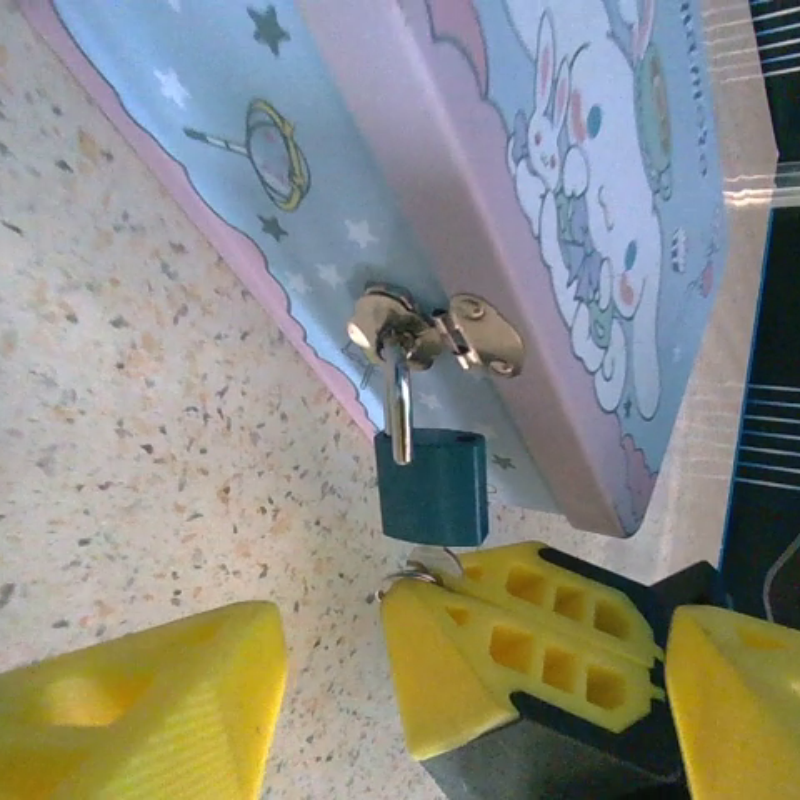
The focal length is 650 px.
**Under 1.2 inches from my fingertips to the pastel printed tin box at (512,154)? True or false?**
false

